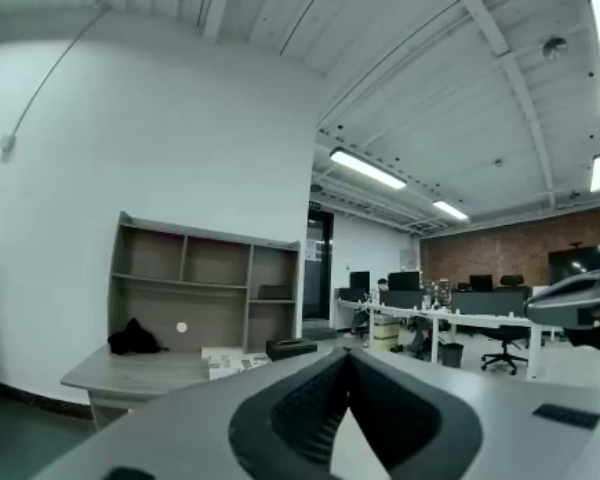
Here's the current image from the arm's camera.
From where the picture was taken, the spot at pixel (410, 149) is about 2.48 m away.
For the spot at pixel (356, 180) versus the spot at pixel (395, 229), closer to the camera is the spot at pixel (356, 180).
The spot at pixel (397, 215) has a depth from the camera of 4.78 m.
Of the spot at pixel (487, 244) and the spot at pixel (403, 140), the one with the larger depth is the spot at pixel (487, 244).
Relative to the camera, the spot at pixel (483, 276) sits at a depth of 3.52 m.
